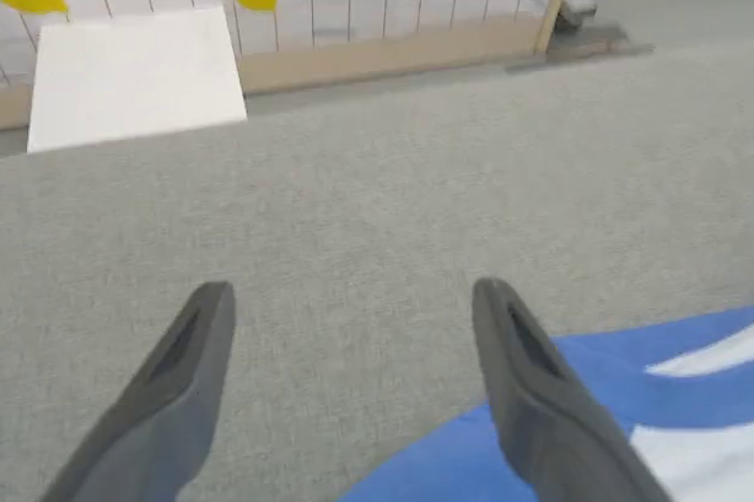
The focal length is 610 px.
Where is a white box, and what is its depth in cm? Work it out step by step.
Pixel: (136, 74)
Edge pixels: (33, 89), (235, 59)
Size in the image = sqrt((235 - 33)**2 + (89 - 59)**2) = 204 px
True size ~ 22.2 cm
Distance from the camera = focal length * true size / size in the image = 610 * 22.2 / 204 = 66.4 cm
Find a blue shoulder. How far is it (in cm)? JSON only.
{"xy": [405, 498], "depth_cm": 18.0}
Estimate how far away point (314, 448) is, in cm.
19.7
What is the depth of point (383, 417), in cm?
20.3
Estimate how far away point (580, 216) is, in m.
0.258
